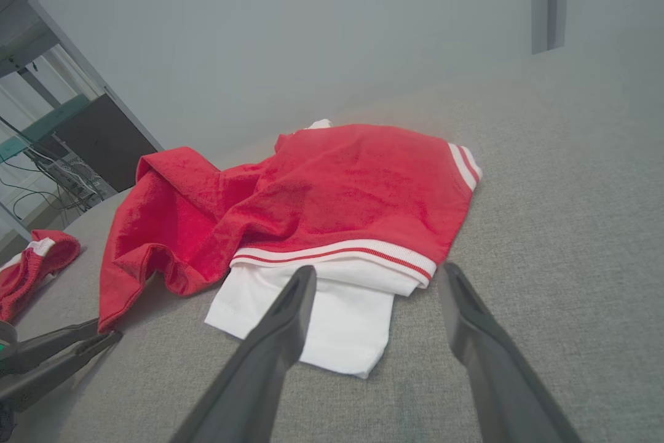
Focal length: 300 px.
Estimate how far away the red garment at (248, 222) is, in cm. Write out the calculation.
Actual size: about 29.0 cm
Edges: (106, 244), (472, 188)
Size in pixels = sqrt((472 - 106)^2 + (244 - 188)^2) = 370 px
Depth = focal length * actual size / size in pixels = 300 * 29.0 / 370 = 23.5 cm
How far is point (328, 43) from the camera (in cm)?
62.0
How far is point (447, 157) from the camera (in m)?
0.222
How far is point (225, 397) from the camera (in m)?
0.060
